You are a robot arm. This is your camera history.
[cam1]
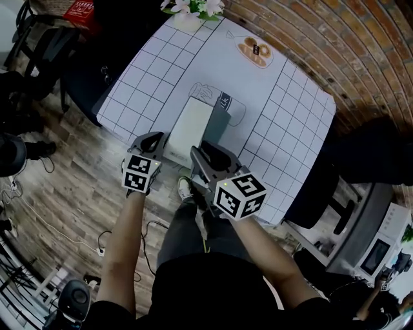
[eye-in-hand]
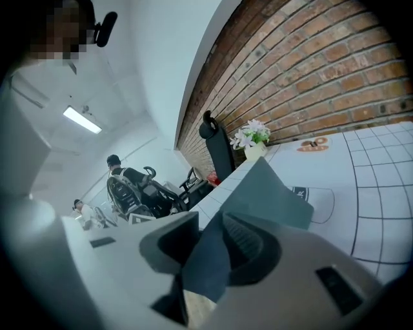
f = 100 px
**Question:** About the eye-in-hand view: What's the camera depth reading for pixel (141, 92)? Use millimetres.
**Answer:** 1878 mm

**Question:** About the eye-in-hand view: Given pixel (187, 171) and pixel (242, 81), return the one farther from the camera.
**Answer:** pixel (187, 171)

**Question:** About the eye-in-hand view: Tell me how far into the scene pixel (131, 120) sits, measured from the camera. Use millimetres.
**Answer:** 2590 mm

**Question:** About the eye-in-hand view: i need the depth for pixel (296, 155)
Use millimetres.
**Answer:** 298 mm

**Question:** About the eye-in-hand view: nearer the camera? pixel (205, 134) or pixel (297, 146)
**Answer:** pixel (297, 146)

